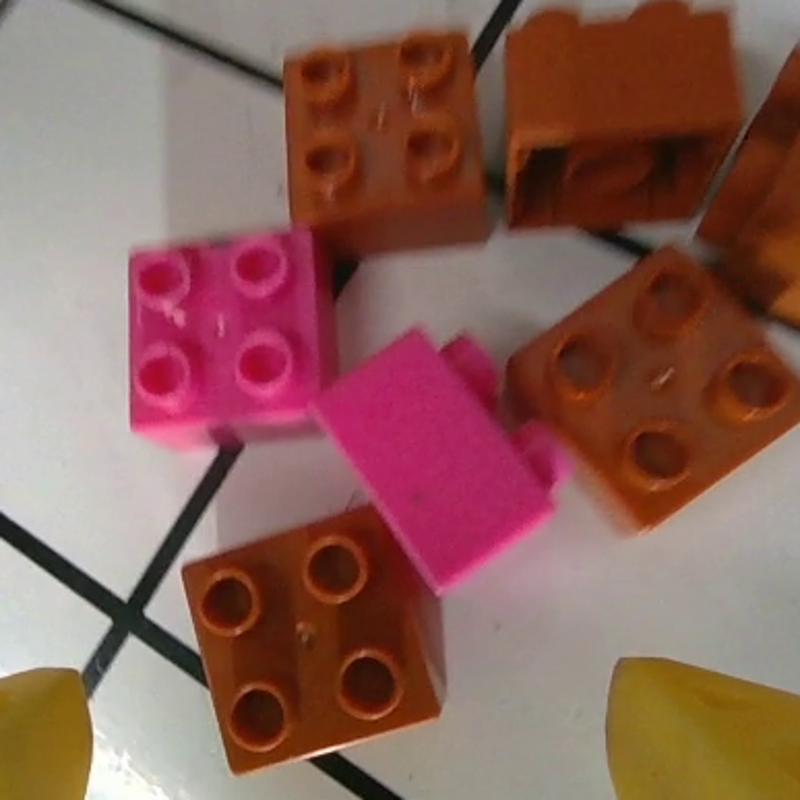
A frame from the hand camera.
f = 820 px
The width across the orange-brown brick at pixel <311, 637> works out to 4 centimetres.
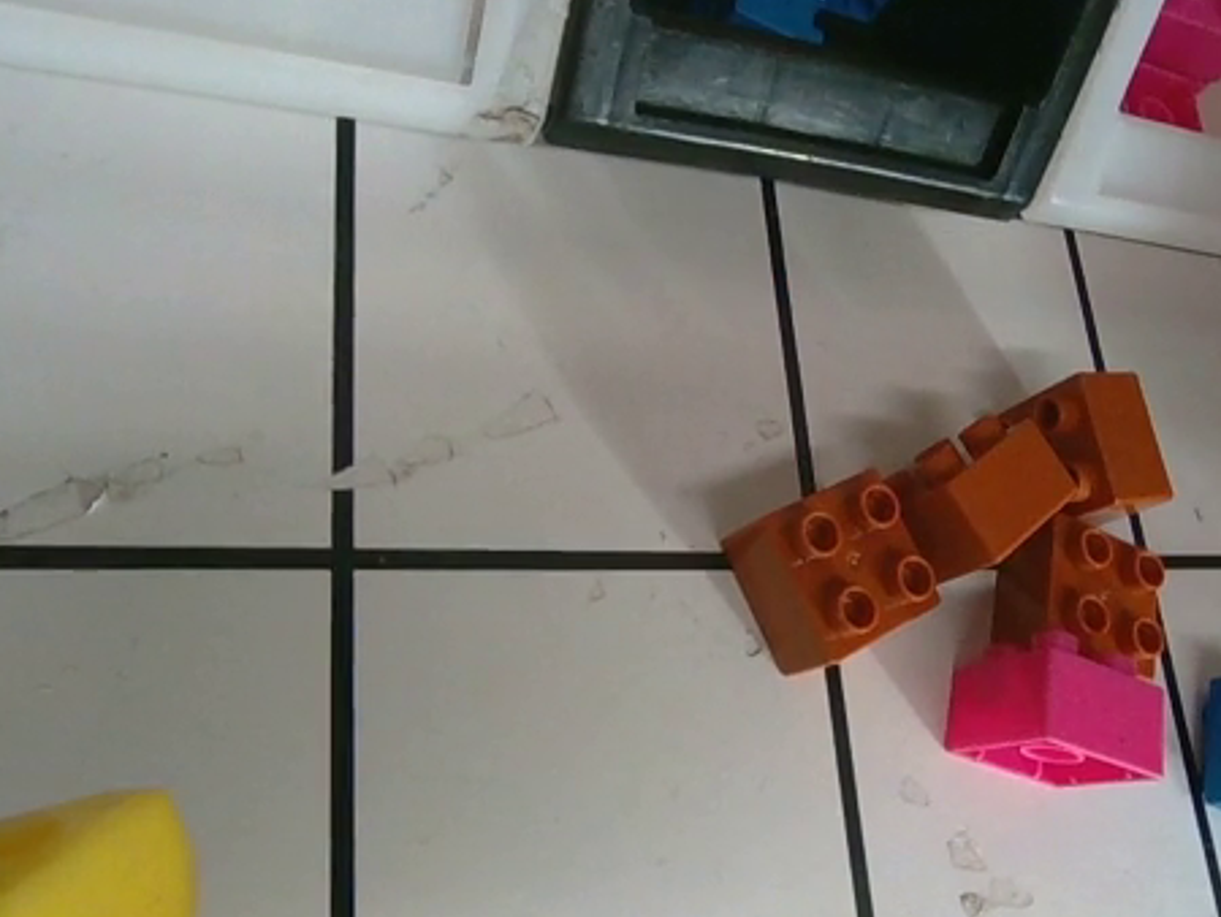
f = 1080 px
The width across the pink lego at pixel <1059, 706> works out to 4 centimetres.
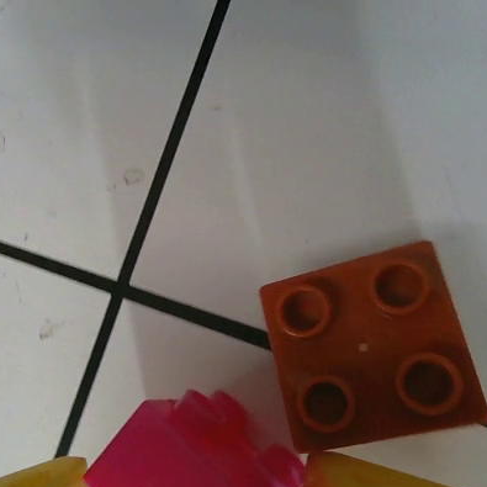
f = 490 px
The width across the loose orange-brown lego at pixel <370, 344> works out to 3 centimetres.
